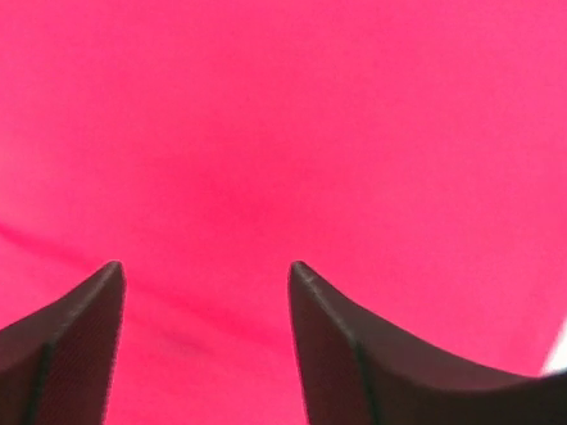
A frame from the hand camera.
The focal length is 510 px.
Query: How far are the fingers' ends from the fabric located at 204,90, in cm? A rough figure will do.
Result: About 11 cm straight-line.
